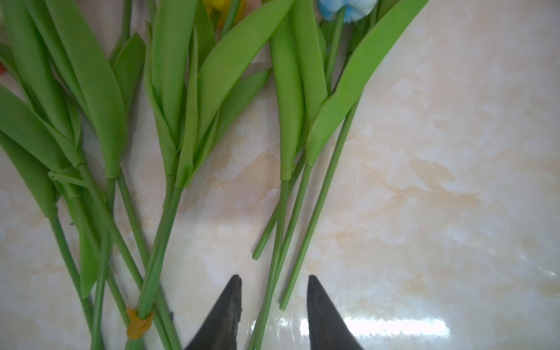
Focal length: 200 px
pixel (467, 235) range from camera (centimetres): 13.1
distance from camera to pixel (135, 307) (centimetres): 13.7
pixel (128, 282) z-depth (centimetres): 15.0
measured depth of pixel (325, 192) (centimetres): 13.1
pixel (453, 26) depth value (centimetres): 13.0
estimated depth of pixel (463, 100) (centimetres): 13.0
